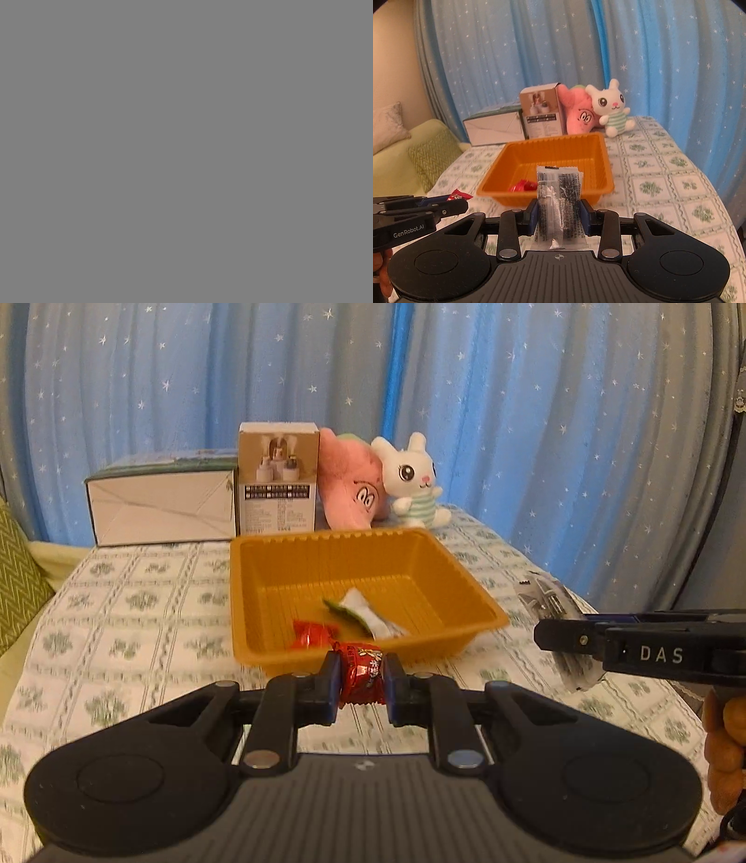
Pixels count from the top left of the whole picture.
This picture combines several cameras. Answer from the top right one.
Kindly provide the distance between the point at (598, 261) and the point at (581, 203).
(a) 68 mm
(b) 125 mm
a
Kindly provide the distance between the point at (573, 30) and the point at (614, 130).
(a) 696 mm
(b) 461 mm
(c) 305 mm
b
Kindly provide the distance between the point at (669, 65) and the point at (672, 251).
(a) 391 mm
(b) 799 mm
b
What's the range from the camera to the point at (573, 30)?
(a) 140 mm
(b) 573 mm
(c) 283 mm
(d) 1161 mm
b
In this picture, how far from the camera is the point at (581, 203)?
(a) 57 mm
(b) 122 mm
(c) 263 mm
b
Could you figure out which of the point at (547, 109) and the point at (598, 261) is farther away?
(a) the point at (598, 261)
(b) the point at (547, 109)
b
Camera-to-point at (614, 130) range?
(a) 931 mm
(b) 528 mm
b
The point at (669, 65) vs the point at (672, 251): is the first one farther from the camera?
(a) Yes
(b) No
a
